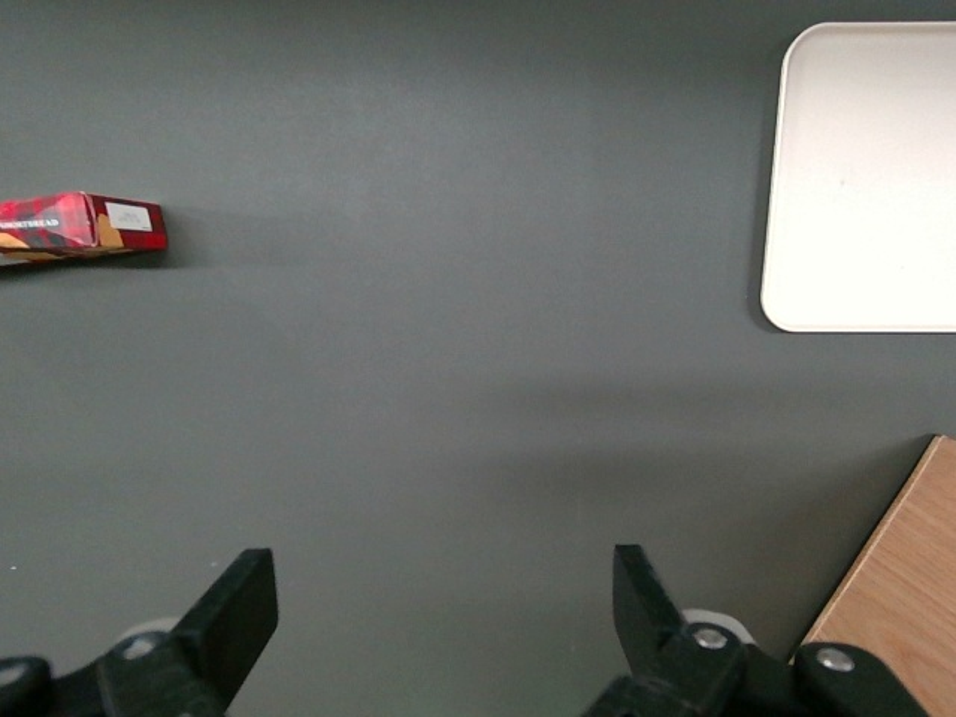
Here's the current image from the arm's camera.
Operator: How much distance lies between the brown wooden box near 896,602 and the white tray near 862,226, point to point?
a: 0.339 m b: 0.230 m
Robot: a: 0.339 m
